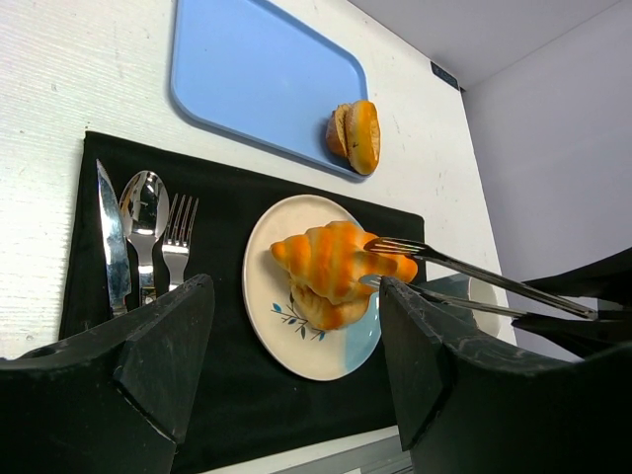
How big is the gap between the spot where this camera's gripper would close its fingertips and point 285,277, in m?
0.27

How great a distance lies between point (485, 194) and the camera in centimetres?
88.5

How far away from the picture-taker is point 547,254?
77.4 centimetres

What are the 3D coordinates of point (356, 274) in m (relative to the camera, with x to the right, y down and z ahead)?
(0.046, 0.031, 0.366)

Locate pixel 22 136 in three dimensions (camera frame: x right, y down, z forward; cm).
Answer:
(-22.6, -8.2, 30.3)

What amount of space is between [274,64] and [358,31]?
255 mm

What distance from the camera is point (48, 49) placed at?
333mm

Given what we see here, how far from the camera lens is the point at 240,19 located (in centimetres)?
49.2

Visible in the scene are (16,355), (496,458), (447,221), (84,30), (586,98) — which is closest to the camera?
(496,458)

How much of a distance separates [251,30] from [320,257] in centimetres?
32.7

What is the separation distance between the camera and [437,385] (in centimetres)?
8.2

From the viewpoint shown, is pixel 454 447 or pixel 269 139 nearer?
pixel 454 447

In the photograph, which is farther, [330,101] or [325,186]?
[330,101]

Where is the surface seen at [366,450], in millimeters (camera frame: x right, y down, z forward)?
(68, 243, 446)

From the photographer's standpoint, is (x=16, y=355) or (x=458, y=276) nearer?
(x=16, y=355)

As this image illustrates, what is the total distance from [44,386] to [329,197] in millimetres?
453

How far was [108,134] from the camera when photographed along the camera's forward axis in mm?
334

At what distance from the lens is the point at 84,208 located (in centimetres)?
30.5

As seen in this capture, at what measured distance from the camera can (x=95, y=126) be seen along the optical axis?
341 mm

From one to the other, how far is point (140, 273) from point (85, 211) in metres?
0.06

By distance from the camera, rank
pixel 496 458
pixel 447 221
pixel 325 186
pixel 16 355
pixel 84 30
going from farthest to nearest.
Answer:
pixel 447 221, pixel 325 186, pixel 84 30, pixel 16 355, pixel 496 458

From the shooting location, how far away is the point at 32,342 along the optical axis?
27.3 cm

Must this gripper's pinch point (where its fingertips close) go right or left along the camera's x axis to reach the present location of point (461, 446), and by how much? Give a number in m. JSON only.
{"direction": "right", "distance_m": 0.034}

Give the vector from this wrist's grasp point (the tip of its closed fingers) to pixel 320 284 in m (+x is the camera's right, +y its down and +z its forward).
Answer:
(0.017, 0.025, 0.221)

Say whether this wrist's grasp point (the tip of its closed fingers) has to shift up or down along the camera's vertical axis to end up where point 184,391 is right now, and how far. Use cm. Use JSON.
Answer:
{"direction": "down", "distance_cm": 2.8}

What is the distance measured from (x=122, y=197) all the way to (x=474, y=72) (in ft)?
2.86

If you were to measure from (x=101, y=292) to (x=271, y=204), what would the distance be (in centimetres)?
19.7
